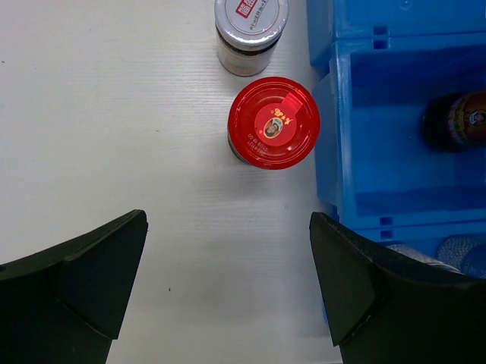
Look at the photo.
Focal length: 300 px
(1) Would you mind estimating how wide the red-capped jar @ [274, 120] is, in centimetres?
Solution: 6.5 centimetres.
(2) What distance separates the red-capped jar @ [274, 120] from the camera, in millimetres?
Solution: 210 millimetres.
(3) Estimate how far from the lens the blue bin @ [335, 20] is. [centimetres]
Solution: 22.9 centimetres.
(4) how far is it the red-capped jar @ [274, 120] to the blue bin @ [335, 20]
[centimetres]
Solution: 9.8 centimetres.
